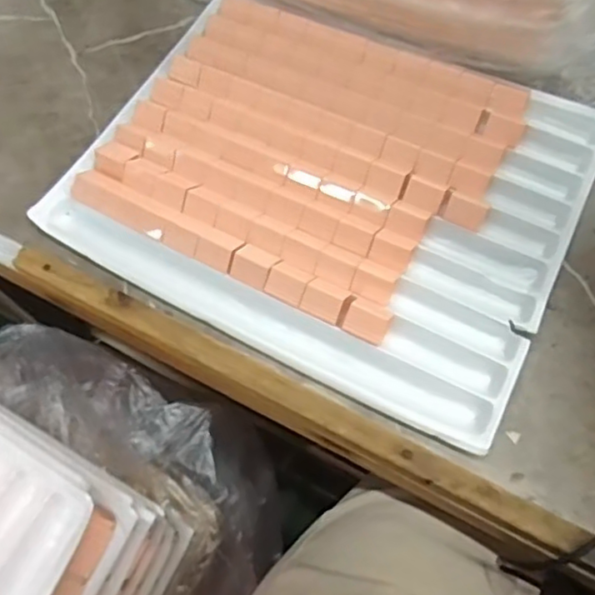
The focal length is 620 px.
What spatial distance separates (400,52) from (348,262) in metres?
0.209

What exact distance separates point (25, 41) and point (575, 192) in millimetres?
532

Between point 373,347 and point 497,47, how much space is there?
0.921 feet

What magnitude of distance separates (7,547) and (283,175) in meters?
0.320

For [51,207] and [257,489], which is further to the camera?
[257,489]

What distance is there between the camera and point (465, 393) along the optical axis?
1.429 ft

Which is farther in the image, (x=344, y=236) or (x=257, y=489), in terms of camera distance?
(x=257, y=489)

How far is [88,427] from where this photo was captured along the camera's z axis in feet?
2.102

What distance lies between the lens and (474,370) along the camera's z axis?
0.449 metres

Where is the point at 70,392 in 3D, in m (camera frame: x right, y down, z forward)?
(-0.231, 0.096, 0.647)

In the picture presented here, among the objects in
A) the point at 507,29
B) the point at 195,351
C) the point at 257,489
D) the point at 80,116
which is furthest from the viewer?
the point at 257,489

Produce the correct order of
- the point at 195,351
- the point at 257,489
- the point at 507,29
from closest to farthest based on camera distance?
the point at 195,351 < the point at 507,29 < the point at 257,489

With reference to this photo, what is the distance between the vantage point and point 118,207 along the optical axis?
1.645 ft

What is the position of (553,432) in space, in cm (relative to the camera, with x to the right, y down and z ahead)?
(17.9, 9.3, 43.3)

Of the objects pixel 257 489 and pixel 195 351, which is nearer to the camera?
pixel 195 351

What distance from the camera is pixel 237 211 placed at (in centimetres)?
49.9

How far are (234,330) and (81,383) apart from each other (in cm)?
25.2

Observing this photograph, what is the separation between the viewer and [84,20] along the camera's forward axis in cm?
61.7

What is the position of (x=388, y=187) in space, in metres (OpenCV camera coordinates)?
(0.074, -0.090, 0.496)

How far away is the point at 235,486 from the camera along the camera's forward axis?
663 millimetres

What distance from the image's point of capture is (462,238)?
1.590 feet

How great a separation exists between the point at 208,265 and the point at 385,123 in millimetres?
189

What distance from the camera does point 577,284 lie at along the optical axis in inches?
18.66
